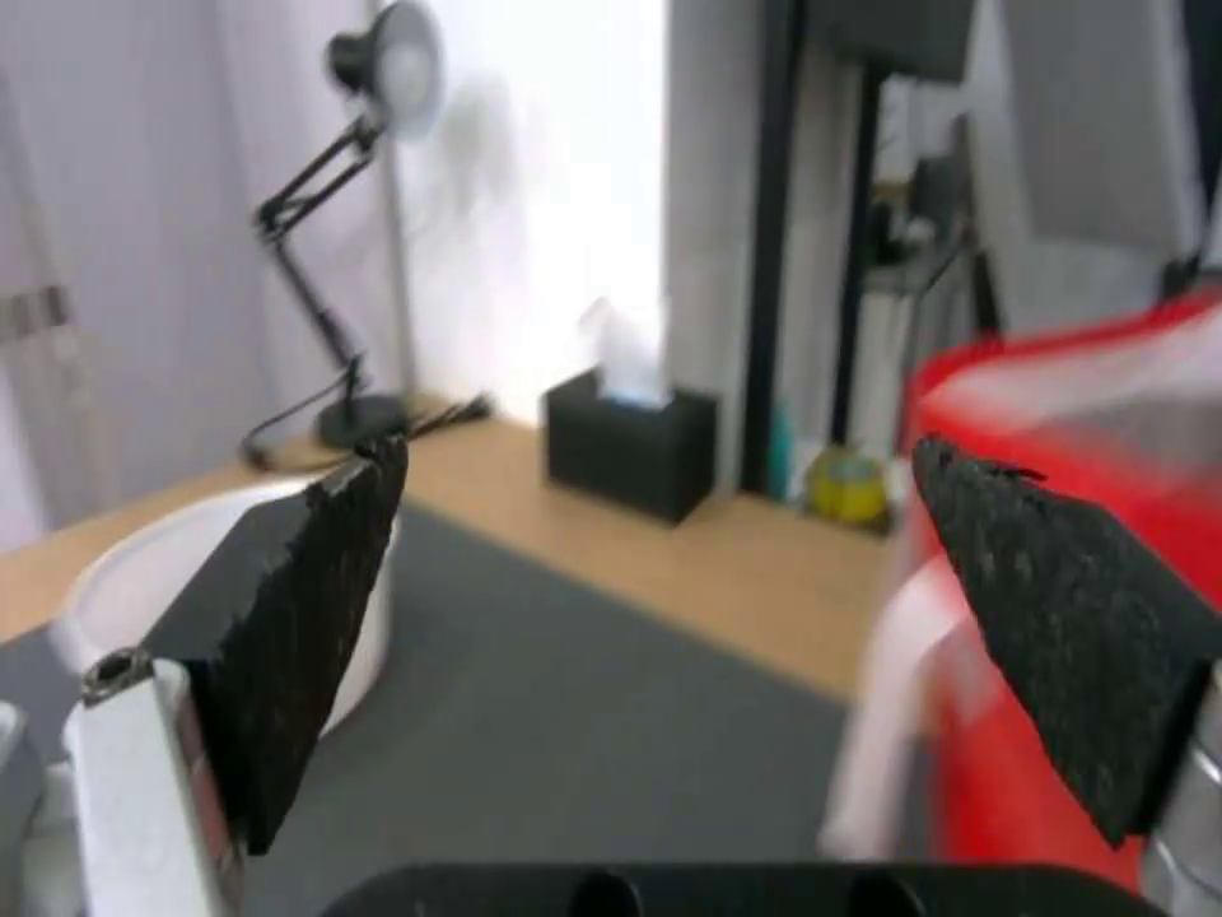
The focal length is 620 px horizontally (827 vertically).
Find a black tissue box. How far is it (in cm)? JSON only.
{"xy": [647, 460], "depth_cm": 74.3}
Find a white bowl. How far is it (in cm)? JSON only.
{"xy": [129, 587], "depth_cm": 50.3}
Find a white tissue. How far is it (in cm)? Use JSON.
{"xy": [630, 335], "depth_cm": 76.5}
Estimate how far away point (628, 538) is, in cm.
72.9
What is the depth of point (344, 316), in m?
1.13
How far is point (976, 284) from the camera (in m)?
2.32
